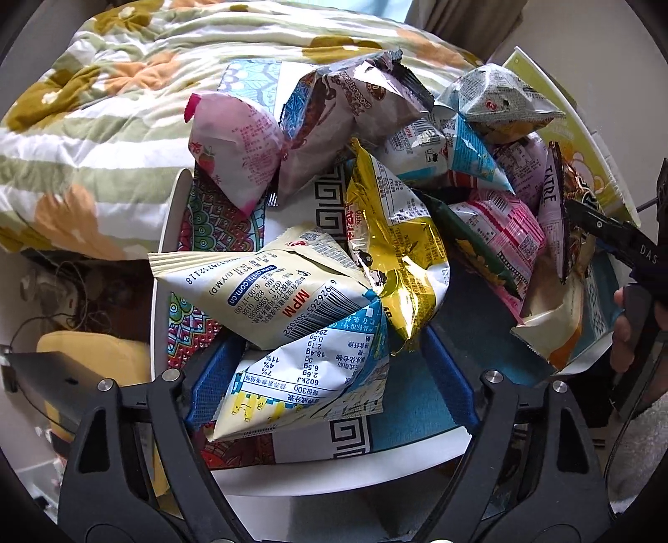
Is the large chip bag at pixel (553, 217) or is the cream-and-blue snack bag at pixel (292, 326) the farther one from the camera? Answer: the large chip bag
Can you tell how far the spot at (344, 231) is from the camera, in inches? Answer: That's 7.2 inches.
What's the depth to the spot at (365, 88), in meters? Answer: Roughly 0.118 meters.
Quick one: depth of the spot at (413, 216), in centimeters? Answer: Depth: 12.3 centimeters.
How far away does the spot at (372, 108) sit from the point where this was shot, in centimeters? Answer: I'd say 12.2 centimeters.
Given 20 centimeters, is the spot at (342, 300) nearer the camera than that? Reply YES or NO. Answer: YES
